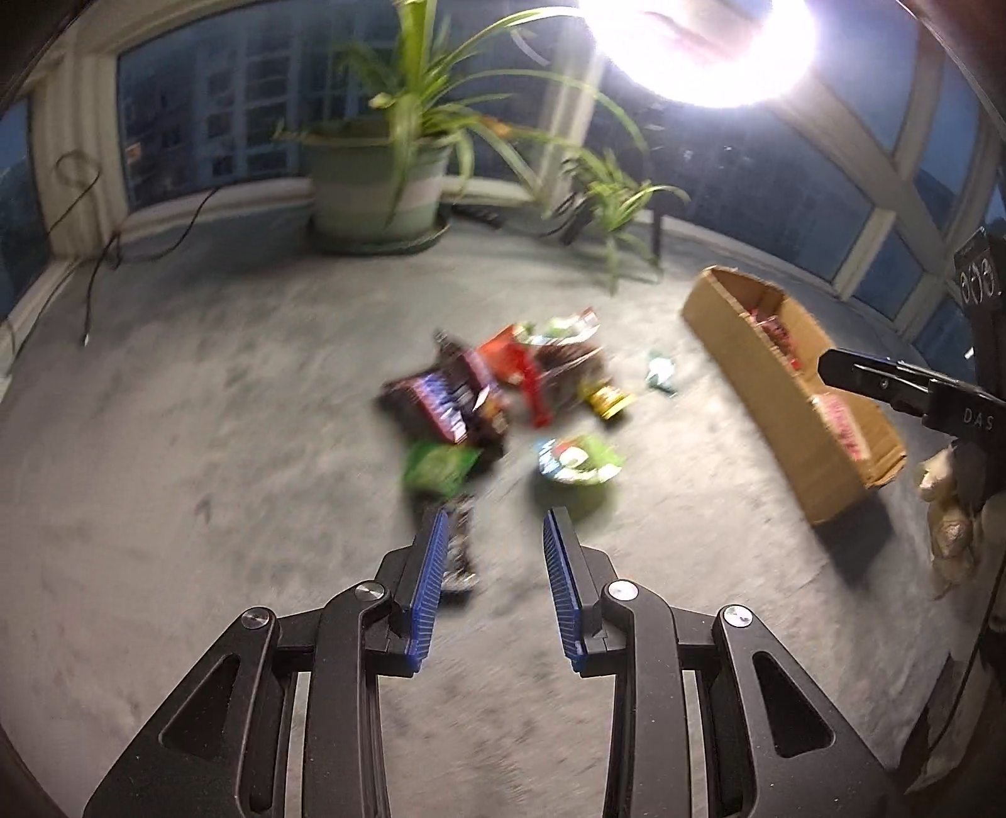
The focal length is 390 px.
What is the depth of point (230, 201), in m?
0.373
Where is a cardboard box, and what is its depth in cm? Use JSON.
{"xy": [815, 476], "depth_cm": 21.7}
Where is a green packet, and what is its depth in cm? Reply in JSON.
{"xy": [434, 467], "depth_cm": 18.7}
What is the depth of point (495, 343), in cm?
25.4
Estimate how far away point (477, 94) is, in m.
0.366
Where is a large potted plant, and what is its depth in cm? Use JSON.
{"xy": [375, 168], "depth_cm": 25.7}
